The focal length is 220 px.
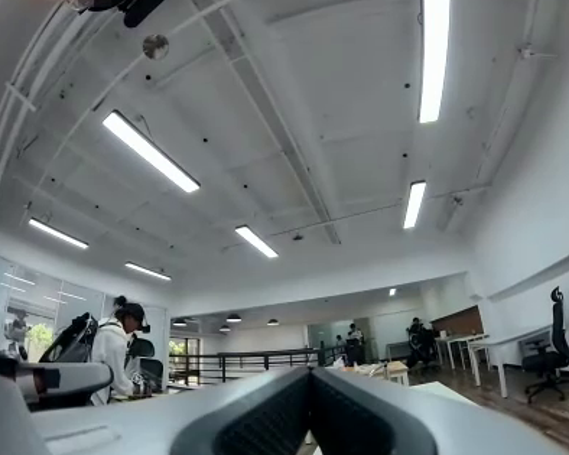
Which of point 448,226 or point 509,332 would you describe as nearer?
point 509,332

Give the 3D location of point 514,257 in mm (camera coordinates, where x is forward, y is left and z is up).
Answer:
(2097, -3314, -309)

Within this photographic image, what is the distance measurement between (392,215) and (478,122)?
231.2 centimetres

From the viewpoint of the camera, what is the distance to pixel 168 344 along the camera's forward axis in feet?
17.184

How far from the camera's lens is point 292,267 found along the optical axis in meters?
5.100

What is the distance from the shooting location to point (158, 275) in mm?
4677

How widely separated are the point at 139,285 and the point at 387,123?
648.3cm

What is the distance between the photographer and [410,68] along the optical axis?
1.754m

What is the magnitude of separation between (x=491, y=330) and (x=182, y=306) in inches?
301.56

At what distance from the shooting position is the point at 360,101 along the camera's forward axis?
2183 millimetres

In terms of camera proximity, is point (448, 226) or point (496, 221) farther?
point (448, 226)

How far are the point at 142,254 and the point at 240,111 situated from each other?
4889 millimetres

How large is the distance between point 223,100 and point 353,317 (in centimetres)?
550.8

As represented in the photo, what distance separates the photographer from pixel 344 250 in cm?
477.4

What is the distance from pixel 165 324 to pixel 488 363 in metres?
7.954

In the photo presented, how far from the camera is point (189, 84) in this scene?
6.990ft

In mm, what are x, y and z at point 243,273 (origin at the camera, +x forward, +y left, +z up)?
(5557, 1088, -1182)

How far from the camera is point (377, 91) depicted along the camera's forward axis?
2045 millimetres

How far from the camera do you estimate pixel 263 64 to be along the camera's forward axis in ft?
6.124

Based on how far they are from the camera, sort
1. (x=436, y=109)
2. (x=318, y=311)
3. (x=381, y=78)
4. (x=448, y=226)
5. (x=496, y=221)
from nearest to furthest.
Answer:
(x=436, y=109)
(x=381, y=78)
(x=496, y=221)
(x=448, y=226)
(x=318, y=311)

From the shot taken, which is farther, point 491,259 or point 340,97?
point 491,259

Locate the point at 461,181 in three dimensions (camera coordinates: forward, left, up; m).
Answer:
(2.864, -2.830, 0.862)

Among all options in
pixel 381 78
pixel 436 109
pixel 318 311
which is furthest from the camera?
pixel 318 311
